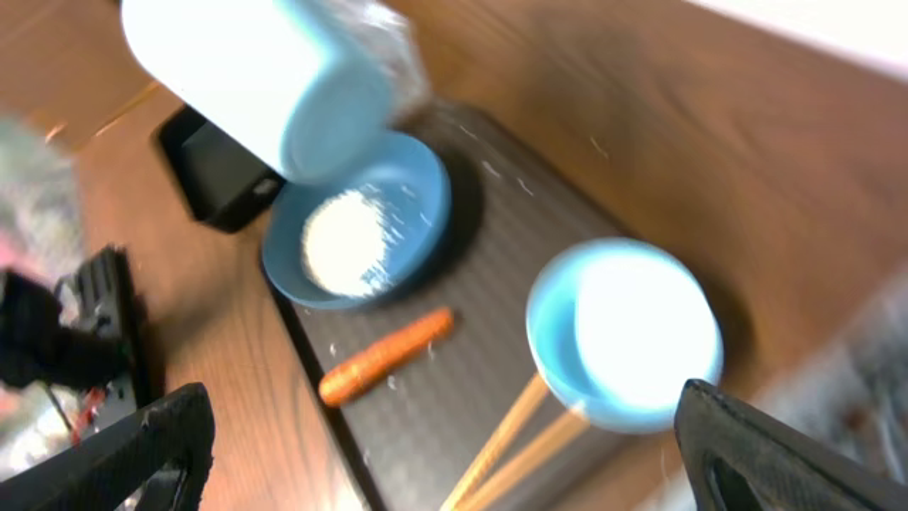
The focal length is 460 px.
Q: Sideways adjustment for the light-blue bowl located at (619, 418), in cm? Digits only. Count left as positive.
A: -10.7
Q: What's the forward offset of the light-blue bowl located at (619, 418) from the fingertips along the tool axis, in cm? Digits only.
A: 15.1
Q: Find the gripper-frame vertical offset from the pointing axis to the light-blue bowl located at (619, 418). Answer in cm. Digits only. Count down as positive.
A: +14.5
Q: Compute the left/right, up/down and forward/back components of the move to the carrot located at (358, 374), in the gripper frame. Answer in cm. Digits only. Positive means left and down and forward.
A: [+8.0, +18.7, +24.4]
